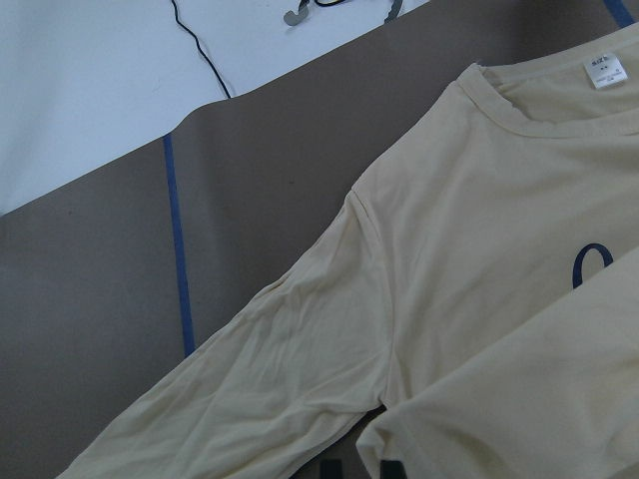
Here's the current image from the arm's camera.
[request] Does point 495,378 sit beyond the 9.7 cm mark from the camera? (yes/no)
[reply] yes
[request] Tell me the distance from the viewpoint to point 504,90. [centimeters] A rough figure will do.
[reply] 35 cm
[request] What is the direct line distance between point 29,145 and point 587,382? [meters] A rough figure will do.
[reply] 0.84 m
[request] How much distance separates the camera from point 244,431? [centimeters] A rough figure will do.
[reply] 34 cm
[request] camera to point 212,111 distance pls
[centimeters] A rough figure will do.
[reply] 46 cm
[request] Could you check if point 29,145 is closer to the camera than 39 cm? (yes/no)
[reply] no
